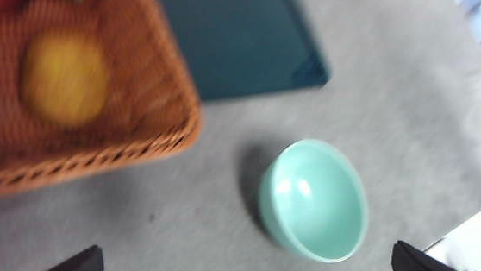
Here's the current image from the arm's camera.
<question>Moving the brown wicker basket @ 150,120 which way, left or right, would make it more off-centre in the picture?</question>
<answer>left</answer>
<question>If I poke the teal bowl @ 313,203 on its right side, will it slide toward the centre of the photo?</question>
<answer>yes</answer>
